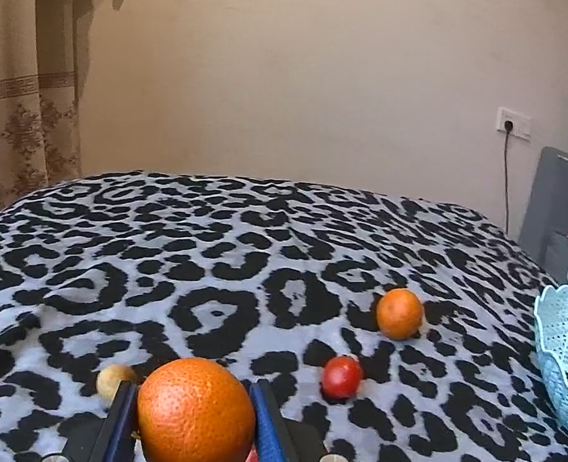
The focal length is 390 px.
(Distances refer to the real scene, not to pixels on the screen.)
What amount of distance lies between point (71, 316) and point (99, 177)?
1.054 feet

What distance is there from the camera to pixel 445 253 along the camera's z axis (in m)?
0.469

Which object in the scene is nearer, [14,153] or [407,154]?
[14,153]

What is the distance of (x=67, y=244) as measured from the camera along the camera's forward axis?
1.104 feet

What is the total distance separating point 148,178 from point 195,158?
2.423 ft

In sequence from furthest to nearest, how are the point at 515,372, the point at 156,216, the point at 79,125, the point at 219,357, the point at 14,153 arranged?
the point at 79,125 > the point at 14,153 > the point at 156,216 > the point at 515,372 > the point at 219,357

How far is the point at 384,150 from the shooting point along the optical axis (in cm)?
127.2

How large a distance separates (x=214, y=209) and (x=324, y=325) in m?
0.222

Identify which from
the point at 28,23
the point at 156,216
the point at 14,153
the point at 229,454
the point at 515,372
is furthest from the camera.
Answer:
the point at 14,153

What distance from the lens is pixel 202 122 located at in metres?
1.201

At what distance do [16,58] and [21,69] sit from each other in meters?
0.033

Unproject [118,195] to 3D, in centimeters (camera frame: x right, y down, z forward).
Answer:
(-21.4, -5.1, 47.5)

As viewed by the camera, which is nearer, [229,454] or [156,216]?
[229,454]

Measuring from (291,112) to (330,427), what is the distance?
111.0 cm

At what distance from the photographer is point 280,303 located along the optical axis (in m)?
0.317

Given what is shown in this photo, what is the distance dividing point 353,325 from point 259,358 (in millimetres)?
92

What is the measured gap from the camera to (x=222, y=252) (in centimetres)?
36.9

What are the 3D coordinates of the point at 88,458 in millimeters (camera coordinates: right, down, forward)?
(-39, 47, 63)

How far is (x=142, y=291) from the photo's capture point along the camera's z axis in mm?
298

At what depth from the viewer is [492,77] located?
1.191 m

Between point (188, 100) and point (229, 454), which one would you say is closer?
point (229, 454)

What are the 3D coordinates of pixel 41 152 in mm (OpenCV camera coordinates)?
(-587, -220, 824)

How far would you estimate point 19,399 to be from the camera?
0.179m
